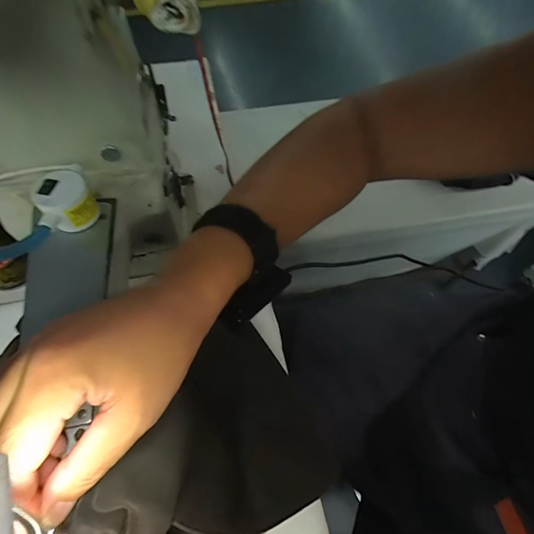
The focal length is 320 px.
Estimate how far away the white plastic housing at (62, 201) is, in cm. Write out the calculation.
Edge pixels: (33, 202), (97, 202)
Physical size ≈ 4.9 cm
Size in the image = 97 − 33 = 64 px
Depth = focal length × physical size ÷ size in the image = 320 × 4.9 ÷ 64 = 24.5 cm
